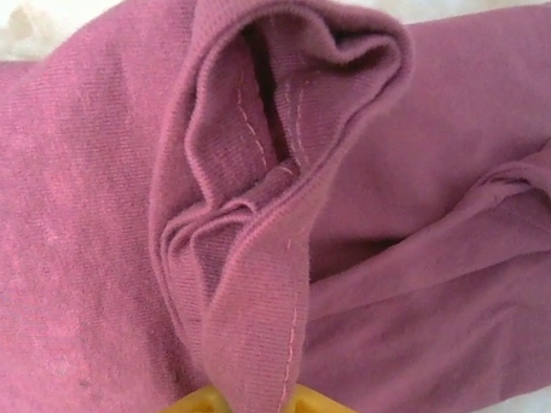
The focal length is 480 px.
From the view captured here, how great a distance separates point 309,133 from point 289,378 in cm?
3.8

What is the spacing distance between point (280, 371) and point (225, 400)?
0.054 feet

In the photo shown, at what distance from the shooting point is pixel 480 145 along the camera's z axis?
19.5cm

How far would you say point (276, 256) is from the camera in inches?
2.75

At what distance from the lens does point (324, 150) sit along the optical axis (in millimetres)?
69

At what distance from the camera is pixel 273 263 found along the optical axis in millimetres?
70

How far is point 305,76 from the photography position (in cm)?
7.2

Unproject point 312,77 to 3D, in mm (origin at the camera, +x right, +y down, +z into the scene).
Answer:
(5, -19, 72)

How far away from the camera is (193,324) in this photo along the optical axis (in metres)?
0.075

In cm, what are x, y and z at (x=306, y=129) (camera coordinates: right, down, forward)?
(0.4, -1.1, 7.1)

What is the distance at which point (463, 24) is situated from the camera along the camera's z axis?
200 millimetres

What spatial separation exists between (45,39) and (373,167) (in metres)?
0.126

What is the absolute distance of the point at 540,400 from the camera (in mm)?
237

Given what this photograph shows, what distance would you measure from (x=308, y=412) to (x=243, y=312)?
0.024 m
